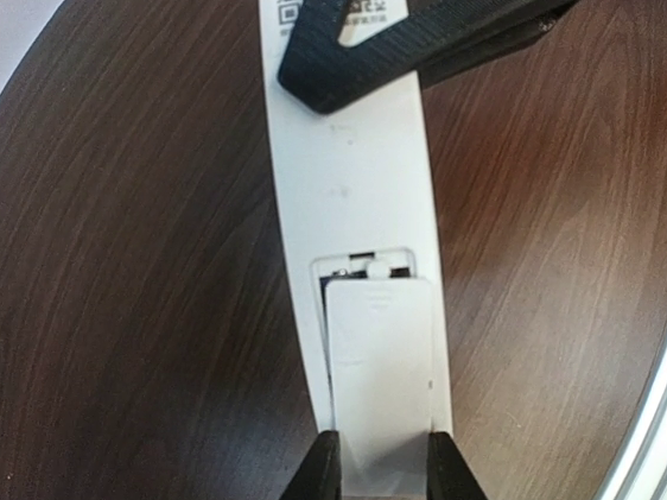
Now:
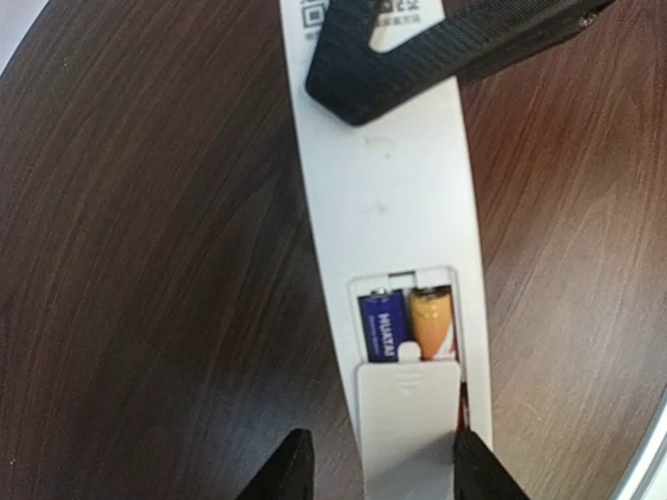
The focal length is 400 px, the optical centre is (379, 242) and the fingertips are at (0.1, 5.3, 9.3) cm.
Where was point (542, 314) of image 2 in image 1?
[520, 327]
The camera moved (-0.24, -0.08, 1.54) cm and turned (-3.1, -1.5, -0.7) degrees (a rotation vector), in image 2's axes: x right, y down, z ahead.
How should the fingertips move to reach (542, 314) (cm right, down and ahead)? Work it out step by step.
Same point in image 1: (520, 327)
Lens distortion: too large to triangulate
Estimated depth ≈ 20.3 cm
Right of the camera ≈ 8.9 cm
Down from the camera ≈ 3.9 cm
Offset = (right, down, depth) - fingertips = (8.9, 3.9, 20.3) - (0.1, 5.3, 9.3) = (8.8, -1.4, 11.0) cm
Between the fingers? no
